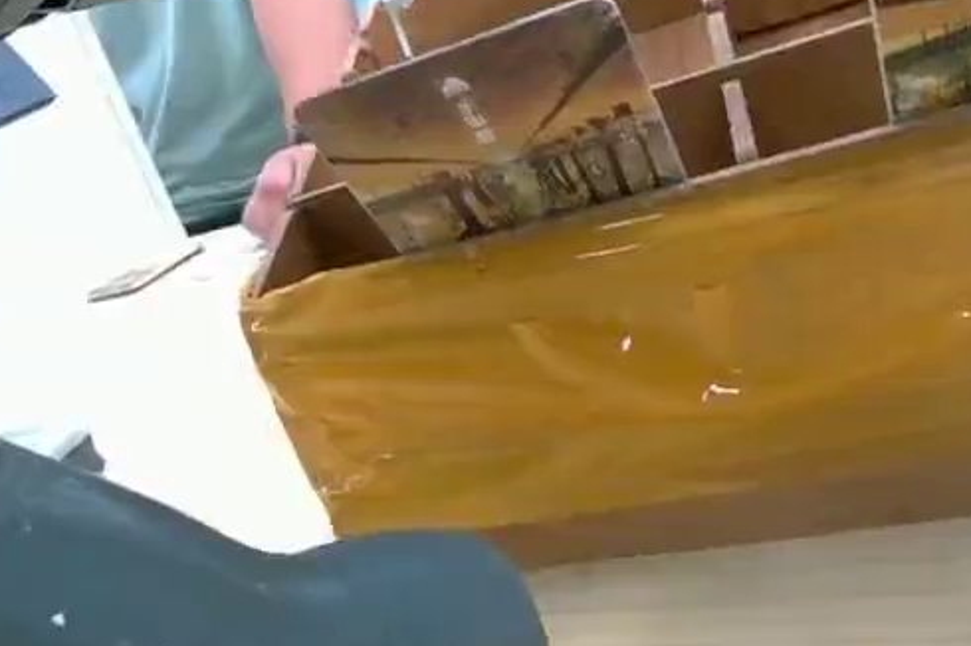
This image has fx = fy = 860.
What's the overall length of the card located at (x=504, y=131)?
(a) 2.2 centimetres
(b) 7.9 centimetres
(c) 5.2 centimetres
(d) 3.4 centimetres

c

